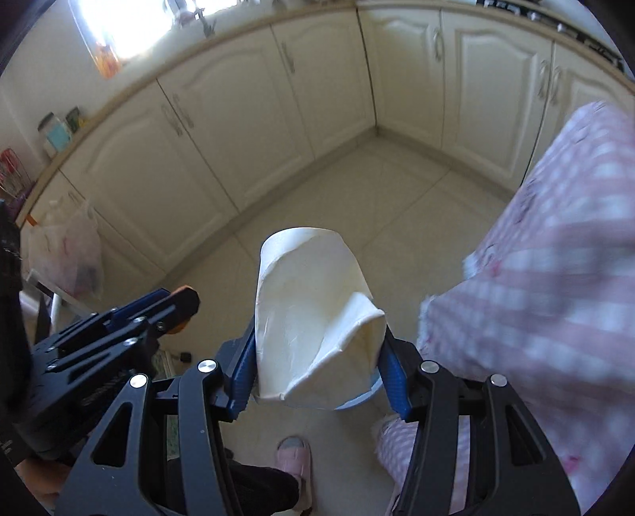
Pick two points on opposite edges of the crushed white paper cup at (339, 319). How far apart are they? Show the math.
True span ≈ 5.5 cm
Edges: (254, 312), (386, 324)
Apparent span = √((386 - 254)² + (324 - 312)²) = 133 px
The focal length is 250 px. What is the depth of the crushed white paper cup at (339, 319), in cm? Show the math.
Distance from the camera = focal length · true span / apparent span = 250 · 5.5 / 133 = 10.3 cm
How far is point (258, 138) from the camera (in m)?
0.868
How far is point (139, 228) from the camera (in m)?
0.760
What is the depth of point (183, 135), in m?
0.672
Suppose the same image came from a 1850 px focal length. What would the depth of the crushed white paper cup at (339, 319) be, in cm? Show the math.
Distance from the camera = focal length · true span / apparent span = 1850 · 5.5 / 133 = 76.5 cm
